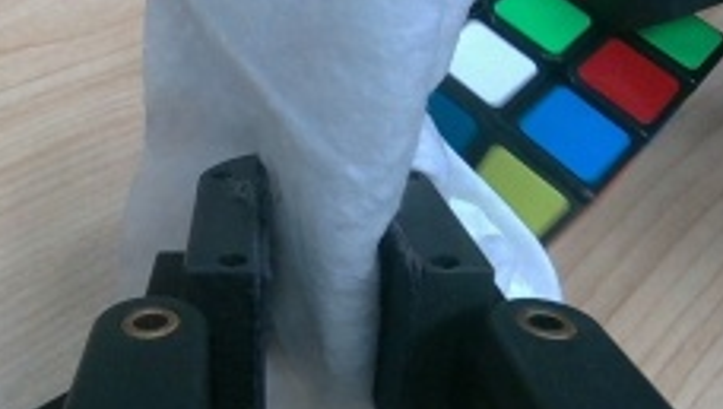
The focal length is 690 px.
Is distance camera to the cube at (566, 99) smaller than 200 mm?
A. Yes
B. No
A
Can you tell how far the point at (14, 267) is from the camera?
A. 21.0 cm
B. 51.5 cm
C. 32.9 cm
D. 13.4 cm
D
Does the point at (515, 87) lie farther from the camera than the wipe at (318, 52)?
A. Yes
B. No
A
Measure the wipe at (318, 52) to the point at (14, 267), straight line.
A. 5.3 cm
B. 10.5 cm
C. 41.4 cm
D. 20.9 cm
B
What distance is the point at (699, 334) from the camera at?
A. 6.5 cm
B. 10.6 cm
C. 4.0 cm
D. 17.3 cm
D
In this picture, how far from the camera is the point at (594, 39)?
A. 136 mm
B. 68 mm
A
